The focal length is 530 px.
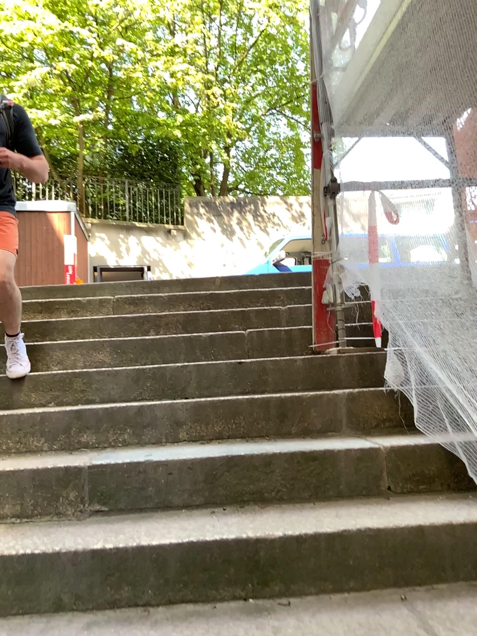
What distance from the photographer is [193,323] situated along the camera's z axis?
3.19 m

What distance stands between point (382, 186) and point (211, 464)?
4.23 feet

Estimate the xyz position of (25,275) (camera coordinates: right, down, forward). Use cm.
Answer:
(-158, -30, 392)

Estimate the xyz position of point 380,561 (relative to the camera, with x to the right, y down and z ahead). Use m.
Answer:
(0.39, 0.68, 1.47)

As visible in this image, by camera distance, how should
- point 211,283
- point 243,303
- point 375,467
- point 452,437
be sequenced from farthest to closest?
point 211,283, point 243,303, point 375,467, point 452,437

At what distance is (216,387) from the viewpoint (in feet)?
8.12

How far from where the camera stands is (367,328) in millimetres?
2867

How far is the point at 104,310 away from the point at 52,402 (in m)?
1.11

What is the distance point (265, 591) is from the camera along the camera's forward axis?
4.75 ft

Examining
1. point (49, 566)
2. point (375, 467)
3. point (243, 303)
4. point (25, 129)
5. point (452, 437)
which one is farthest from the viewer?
point (243, 303)

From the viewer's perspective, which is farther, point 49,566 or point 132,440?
point 132,440

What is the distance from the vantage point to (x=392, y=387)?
7.14 ft

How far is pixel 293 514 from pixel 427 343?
29.1 inches

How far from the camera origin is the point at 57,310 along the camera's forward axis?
3.32m

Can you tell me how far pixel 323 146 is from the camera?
2.92 metres

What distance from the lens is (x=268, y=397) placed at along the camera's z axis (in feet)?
7.45

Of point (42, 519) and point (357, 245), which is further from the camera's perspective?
point (357, 245)

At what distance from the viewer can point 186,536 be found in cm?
151

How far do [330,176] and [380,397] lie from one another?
49.4 inches

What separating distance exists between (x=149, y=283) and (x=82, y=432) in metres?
1.89

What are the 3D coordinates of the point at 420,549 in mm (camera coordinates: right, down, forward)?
(500, 645, 1474)

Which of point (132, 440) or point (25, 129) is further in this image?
point (25, 129)

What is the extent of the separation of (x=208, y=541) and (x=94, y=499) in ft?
1.65
